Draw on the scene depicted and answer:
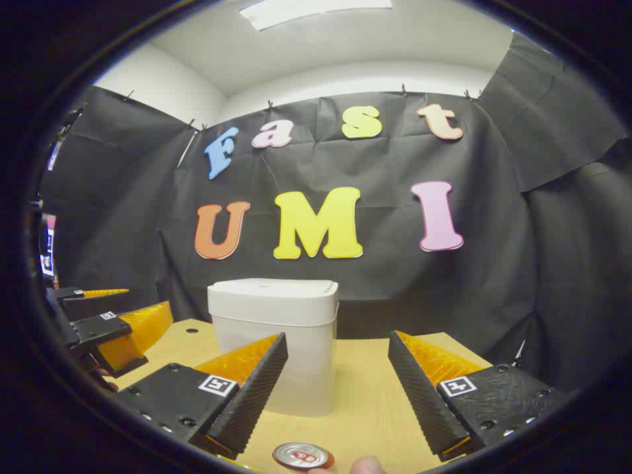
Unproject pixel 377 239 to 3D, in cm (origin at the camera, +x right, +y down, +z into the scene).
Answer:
(21.8, 1.1, 72.7)

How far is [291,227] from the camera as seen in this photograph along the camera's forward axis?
2.761 ft

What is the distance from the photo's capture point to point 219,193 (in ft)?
3.210

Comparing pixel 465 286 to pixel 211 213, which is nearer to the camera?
pixel 465 286

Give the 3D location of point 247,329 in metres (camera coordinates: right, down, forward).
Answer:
(-0.104, 0.150, 0.269)

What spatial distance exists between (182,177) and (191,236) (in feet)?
1.586

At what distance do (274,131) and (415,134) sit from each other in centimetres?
70.5

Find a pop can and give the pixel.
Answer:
(303,455)

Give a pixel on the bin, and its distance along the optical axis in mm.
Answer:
(309, 360), 259 mm

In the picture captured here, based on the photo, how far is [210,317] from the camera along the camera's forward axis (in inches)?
33.36

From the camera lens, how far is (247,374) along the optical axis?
3.30 inches

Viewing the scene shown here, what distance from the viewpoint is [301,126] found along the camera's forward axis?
0.963 m

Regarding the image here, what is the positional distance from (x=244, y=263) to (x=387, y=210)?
62.5cm

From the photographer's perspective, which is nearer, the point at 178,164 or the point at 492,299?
the point at 492,299

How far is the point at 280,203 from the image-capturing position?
87.3 cm

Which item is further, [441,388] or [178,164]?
[178,164]

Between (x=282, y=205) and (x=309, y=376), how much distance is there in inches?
29.02

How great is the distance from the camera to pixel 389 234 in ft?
2.346

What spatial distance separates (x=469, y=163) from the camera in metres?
0.626
